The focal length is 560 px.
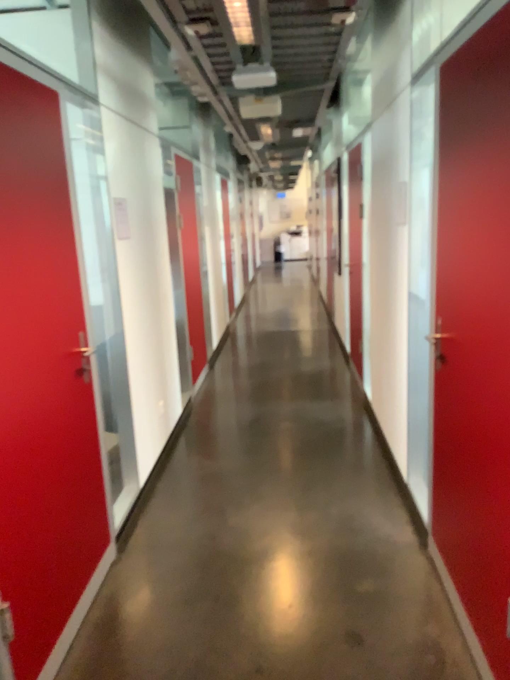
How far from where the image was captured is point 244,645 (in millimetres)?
2102

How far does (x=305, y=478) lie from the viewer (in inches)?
134

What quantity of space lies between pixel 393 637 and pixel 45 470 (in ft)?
4.70

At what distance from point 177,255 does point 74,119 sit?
2.18 metres

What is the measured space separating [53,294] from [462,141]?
155 cm

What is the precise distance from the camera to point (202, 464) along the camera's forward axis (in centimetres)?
364

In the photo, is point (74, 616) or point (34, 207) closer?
point (34, 207)

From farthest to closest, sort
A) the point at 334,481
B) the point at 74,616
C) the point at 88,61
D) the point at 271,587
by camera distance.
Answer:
1. the point at 334,481
2. the point at 88,61
3. the point at 271,587
4. the point at 74,616

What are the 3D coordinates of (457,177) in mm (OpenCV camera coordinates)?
(680, -518, 1879)

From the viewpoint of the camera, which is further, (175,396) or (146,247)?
(175,396)

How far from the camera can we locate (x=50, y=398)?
2.08 metres

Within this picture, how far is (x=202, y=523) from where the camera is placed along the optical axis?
2943 millimetres

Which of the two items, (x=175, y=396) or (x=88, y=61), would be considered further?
(x=175, y=396)

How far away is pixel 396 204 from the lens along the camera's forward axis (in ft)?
10.5

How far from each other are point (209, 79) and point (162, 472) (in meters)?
2.35

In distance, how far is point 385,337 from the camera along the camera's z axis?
3717 millimetres

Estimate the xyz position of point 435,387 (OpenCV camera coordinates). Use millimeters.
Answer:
(684, 208, 2109)

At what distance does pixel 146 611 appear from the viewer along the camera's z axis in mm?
2312

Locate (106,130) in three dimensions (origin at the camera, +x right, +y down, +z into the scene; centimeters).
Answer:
(-77, -106, 294)

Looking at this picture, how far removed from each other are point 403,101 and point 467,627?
241cm

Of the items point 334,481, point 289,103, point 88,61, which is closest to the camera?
point 88,61

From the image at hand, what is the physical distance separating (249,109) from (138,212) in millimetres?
1086

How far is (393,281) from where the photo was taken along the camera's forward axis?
3.34m
